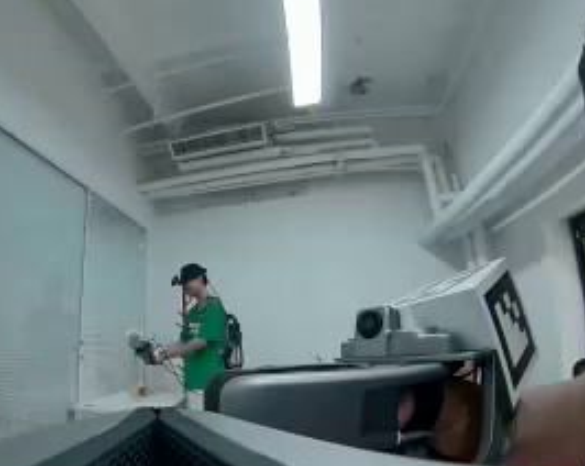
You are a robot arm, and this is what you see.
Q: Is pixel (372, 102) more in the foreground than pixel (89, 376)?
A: no
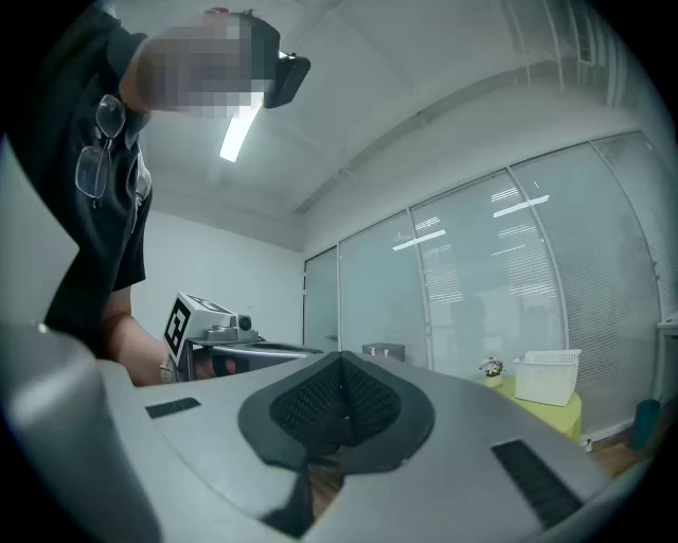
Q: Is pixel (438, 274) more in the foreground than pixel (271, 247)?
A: yes
